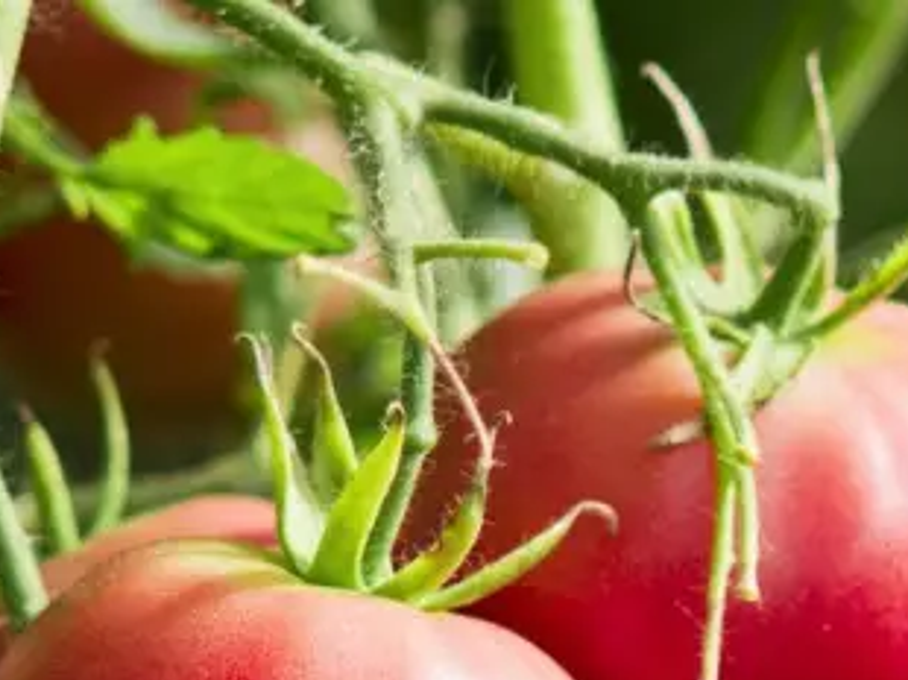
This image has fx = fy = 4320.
the tomato calyx located at (x=373, y=490) distance from lens	495 millimeters.
the tomato calyx located at (x=373, y=490) grasp width	36 millimeters.
